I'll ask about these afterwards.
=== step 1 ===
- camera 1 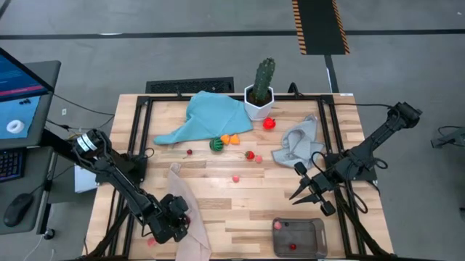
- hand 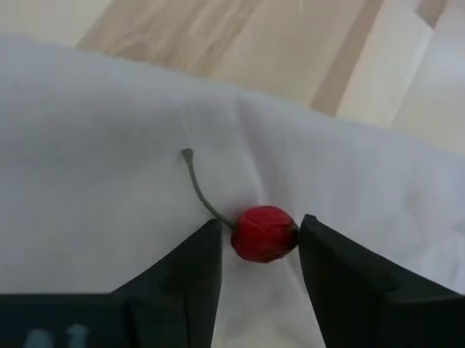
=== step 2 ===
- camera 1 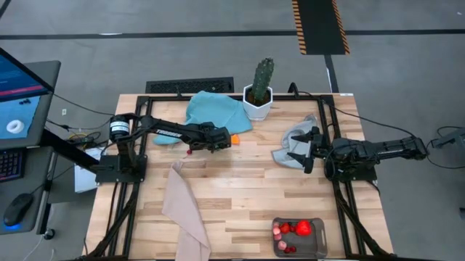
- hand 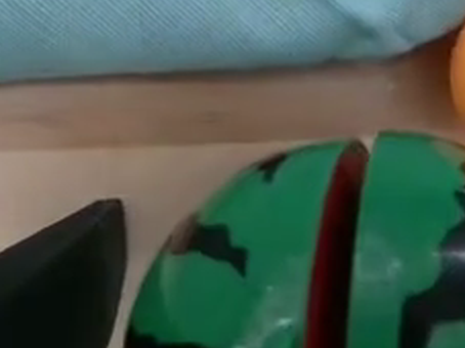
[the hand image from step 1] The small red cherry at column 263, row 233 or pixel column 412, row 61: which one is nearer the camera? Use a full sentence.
Of the small red cherry at column 263, row 233 and pixel column 412, row 61, the camera is closer to the small red cherry at column 263, row 233.
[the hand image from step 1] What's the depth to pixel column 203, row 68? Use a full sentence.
Relative to the camera, pixel column 203, row 68 sits at a depth of 13.0 centimetres.
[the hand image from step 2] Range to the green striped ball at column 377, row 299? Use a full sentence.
From the lens, the green striped ball at column 377, row 299 is about 7.6 centimetres away.
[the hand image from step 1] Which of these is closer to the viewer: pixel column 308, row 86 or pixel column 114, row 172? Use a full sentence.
Measured from the camera, the closer of pixel column 308, row 86 and pixel column 114, row 172 is pixel column 114, row 172.
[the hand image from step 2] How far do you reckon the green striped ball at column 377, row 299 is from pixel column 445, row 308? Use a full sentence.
The segment joining the green striped ball at column 377, row 299 and pixel column 445, row 308 has a length of 0.8 centimetres.
